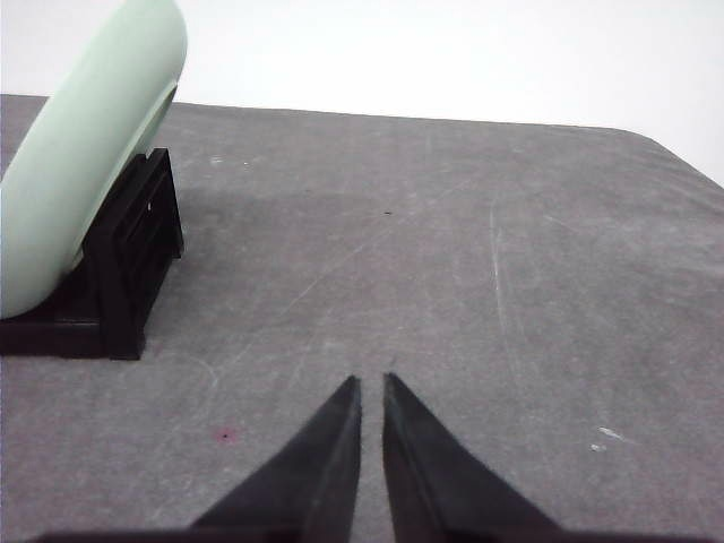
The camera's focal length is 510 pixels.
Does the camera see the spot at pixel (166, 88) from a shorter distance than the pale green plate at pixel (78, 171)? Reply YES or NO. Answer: NO.
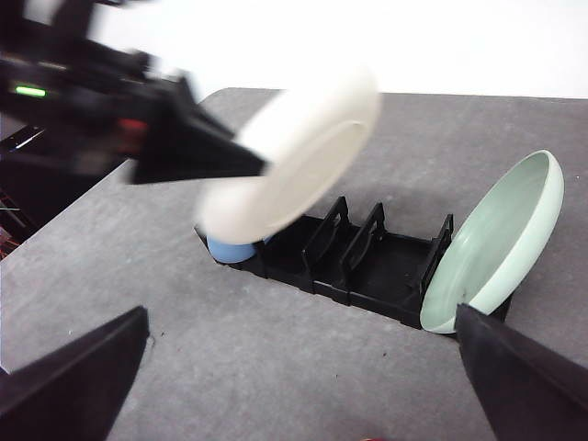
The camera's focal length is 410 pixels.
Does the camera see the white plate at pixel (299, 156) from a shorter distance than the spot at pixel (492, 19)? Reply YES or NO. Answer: YES.
